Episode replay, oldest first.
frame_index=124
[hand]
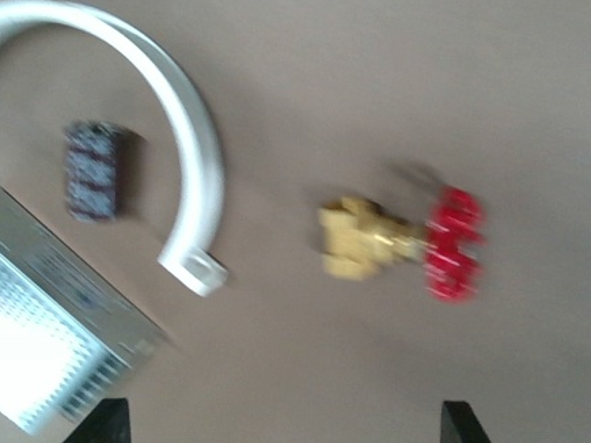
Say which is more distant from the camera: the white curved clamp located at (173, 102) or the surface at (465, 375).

The surface at (465, 375), by depth.

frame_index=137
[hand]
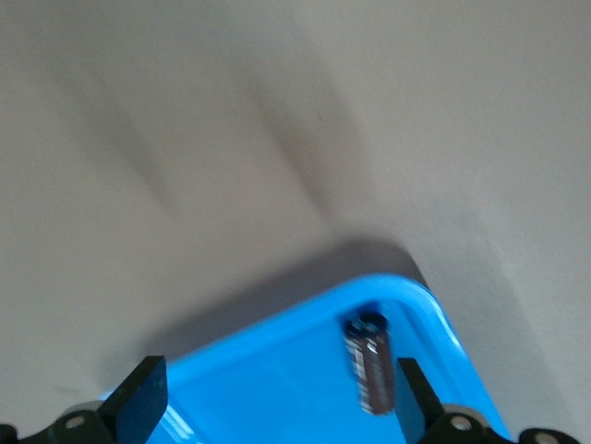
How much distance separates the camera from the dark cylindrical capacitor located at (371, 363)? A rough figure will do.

The depth is 24 cm.

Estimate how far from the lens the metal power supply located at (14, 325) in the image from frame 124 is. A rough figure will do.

It's 30 cm away.

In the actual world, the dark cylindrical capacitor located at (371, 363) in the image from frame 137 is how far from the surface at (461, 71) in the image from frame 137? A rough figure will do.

Approximately 17 cm.

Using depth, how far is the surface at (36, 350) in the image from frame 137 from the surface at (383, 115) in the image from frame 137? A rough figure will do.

roughly 31 cm

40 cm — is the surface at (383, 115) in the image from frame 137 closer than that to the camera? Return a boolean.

True

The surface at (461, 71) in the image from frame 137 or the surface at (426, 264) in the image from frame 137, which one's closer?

The surface at (461, 71) in the image from frame 137 is nearer the lens.

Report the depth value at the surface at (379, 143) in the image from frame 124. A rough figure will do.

Around 26 cm.

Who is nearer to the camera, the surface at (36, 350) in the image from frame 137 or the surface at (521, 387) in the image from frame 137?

The nearer one is the surface at (521, 387) in the image from frame 137.

